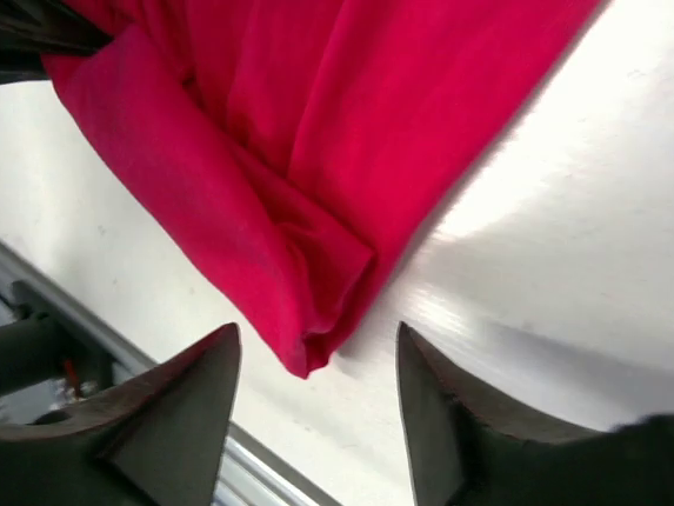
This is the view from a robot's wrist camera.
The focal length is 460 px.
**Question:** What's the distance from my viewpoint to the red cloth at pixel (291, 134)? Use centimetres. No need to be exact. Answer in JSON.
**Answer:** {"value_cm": 19}

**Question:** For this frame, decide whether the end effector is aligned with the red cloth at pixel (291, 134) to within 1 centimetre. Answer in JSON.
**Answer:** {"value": false}

